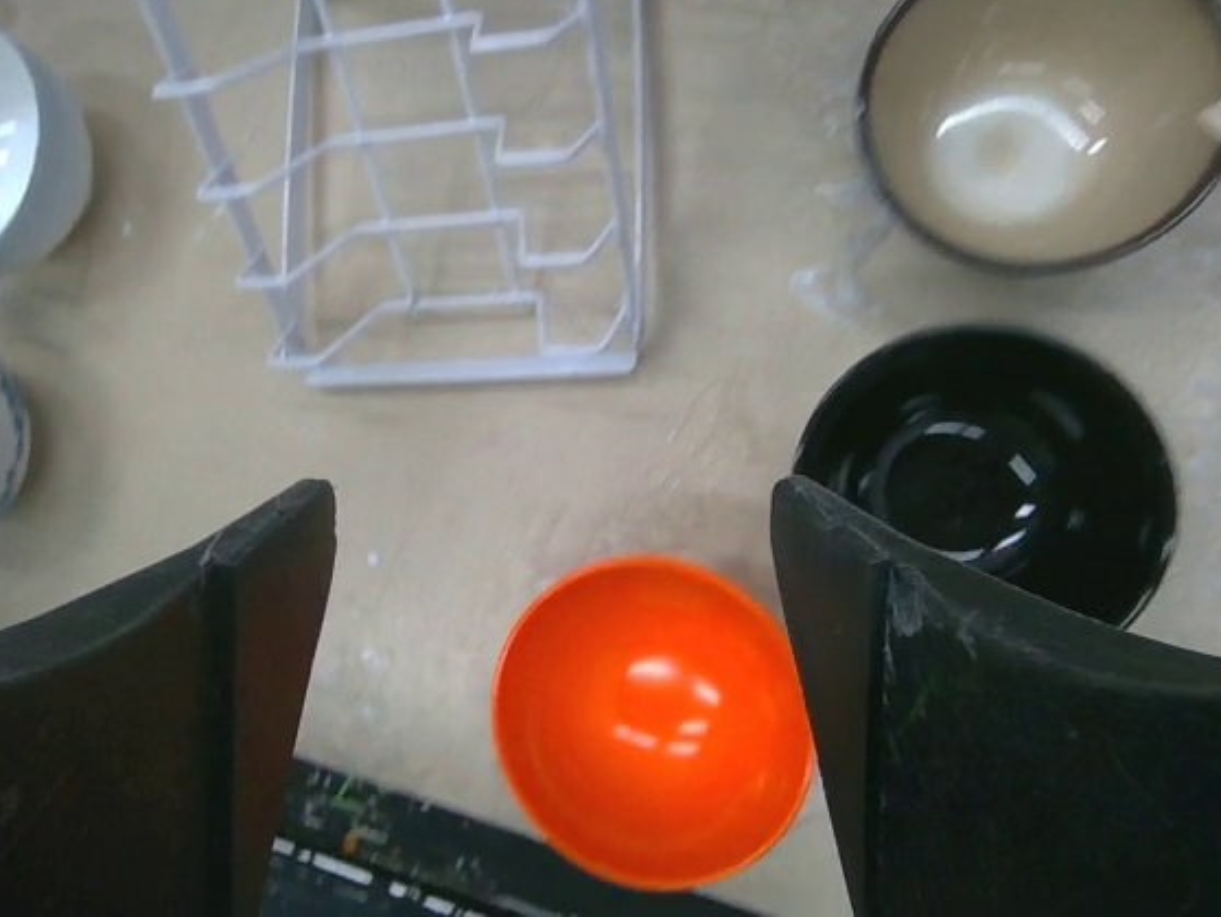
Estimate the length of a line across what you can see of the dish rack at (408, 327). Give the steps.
Actual size ≈ 18.0 cm
Edges: (191, 126), (646, 126)
Size in the image = 646 - 191 = 455 px
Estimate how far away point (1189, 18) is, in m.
0.265
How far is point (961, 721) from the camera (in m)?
0.079
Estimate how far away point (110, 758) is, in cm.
7.4
